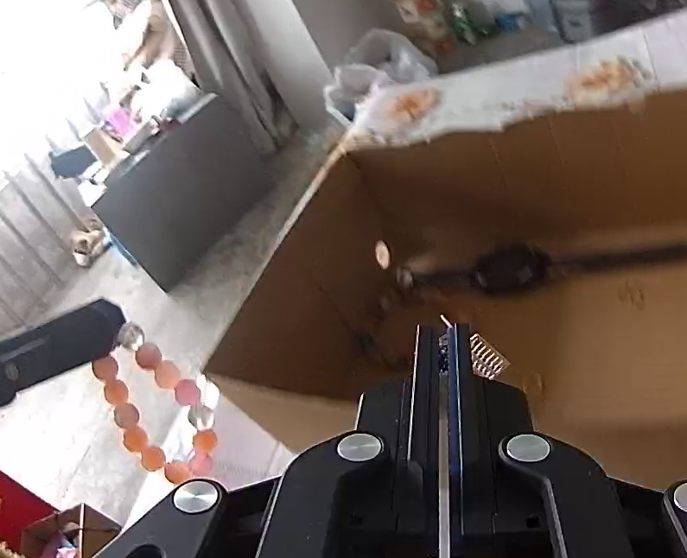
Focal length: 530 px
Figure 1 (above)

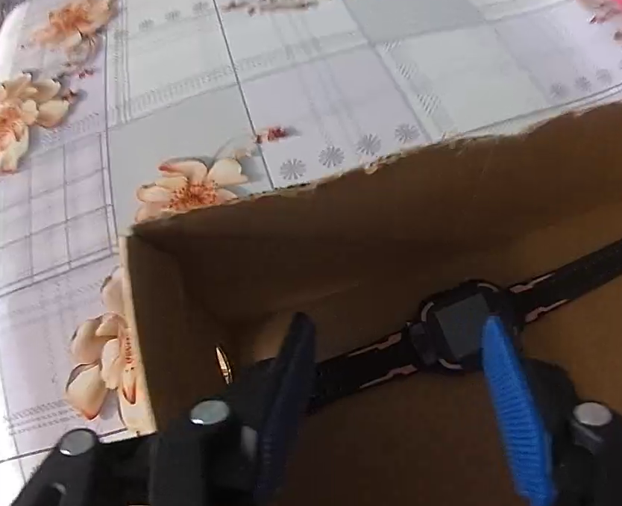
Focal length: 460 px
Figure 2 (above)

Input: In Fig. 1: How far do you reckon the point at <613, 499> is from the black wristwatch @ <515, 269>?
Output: 32.8cm
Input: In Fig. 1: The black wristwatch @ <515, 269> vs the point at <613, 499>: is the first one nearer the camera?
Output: no
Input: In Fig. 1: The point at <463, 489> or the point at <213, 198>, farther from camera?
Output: the point at <213, 198>
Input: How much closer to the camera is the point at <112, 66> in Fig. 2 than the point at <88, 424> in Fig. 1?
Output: 116.6cm
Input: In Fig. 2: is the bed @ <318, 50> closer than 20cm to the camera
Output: no
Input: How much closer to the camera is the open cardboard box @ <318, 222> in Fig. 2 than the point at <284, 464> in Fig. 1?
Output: 22.3cm
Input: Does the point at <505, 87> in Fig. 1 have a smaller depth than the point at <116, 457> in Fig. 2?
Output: no
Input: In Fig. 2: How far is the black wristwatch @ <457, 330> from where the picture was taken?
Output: 20.9cm
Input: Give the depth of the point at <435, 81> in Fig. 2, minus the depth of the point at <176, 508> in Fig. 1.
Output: 21.9cm
